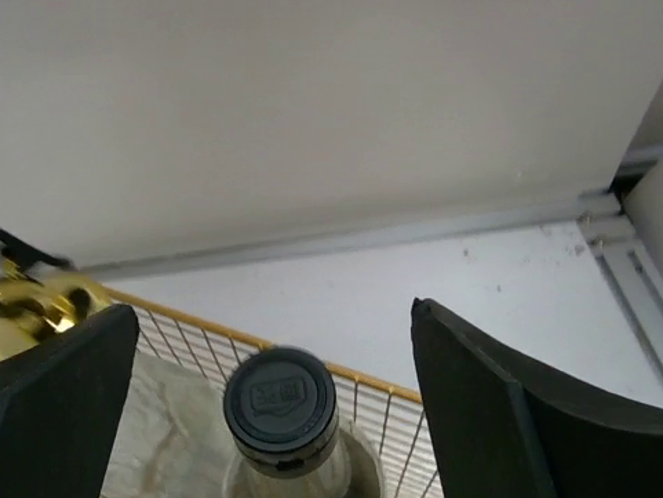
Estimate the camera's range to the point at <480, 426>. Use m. That's 0.100 meters.
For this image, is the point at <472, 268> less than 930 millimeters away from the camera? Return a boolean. True
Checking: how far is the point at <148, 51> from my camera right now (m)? 0.368 meters, roughly.
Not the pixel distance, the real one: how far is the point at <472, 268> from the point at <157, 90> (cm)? Estimated: 31.9 centimeters.
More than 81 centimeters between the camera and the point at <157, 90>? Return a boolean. False
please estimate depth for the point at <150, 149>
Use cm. Somewhere near 43.4 centimeters.
